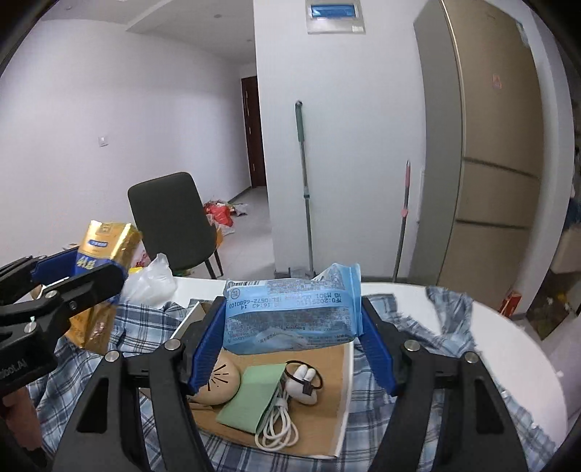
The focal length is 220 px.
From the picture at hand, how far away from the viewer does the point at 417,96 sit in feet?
2.887

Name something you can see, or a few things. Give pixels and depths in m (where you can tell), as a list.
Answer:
- beige round cushion (217,384): 0.217 m
- coiled white cable (277,431)
- shallow cardboard tray (330,410): 0.206 m
- green pouch (250,395): 0.209 m
- blue checked cloth (366,417): 0.190 m
- white table (508,348)

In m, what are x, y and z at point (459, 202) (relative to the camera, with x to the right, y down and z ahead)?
(0.668, -0.159, 0.681)

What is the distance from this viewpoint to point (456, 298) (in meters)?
0.318

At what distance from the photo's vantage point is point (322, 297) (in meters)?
0.100

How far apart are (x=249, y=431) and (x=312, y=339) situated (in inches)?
6.39

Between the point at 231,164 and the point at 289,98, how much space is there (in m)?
2.539

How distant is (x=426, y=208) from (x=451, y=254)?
0.392 m

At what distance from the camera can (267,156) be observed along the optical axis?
1260mm

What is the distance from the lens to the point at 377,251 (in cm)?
137.2

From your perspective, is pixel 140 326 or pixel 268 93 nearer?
pixel 140 326

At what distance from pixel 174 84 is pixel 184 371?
2800 mm

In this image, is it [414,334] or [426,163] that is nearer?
[414,334]

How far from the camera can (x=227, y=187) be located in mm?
3305

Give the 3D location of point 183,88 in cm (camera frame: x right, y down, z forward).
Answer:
(-125.1, -183.6, 196.3)

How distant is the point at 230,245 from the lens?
2262 mm

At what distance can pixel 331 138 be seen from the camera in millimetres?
1132

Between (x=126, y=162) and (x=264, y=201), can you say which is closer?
(x=126, y=162)
